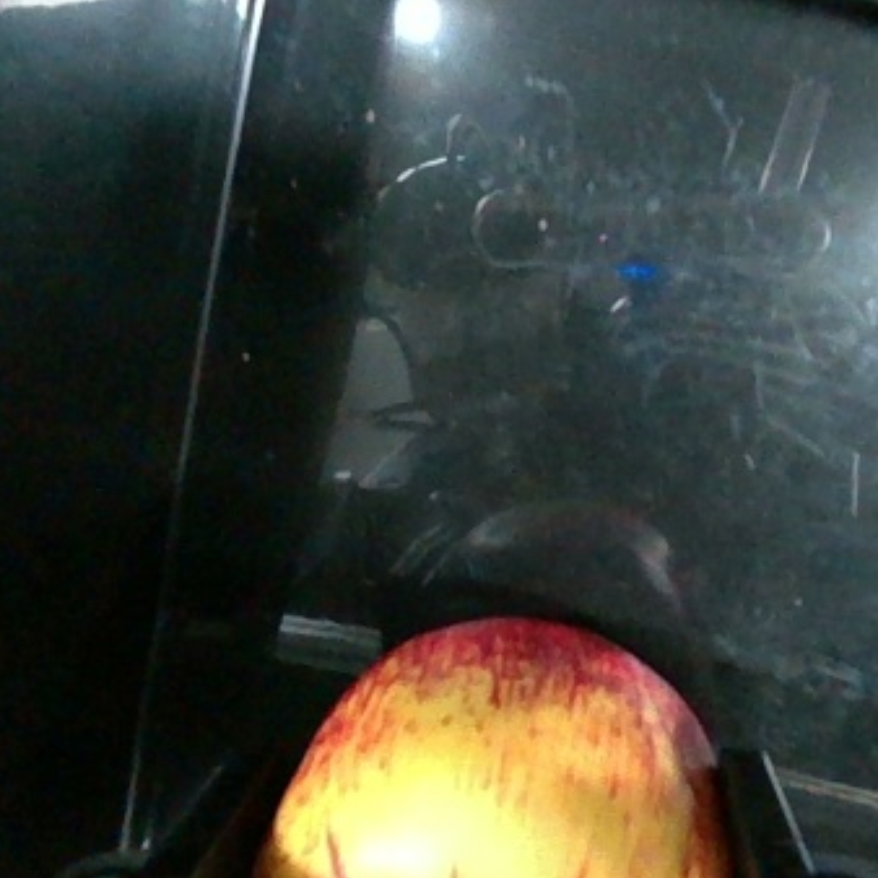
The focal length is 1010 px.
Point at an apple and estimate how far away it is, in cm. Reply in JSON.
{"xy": [492, 874], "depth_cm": 11.9}
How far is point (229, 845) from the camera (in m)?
0.131
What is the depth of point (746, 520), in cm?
16.9
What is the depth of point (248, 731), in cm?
18.9
